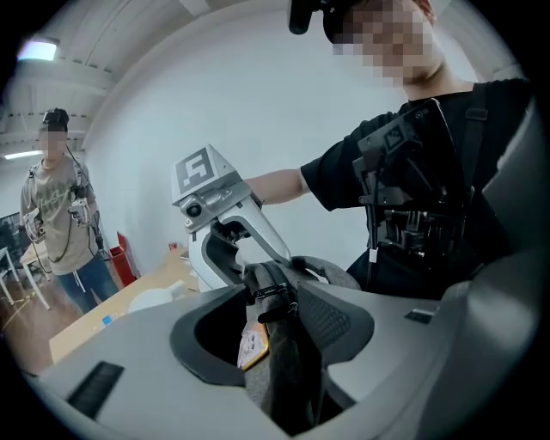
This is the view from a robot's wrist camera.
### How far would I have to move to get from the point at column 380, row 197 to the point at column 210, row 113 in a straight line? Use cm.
about 93.6 centimetres

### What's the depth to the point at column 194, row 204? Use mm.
about 147 millimetres

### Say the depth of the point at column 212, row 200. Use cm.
about 15.5 centimetres

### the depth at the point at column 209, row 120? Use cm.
about 64.4 centimetres

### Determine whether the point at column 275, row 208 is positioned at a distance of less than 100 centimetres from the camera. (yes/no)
yes

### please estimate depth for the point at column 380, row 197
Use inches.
about 6.0 inches

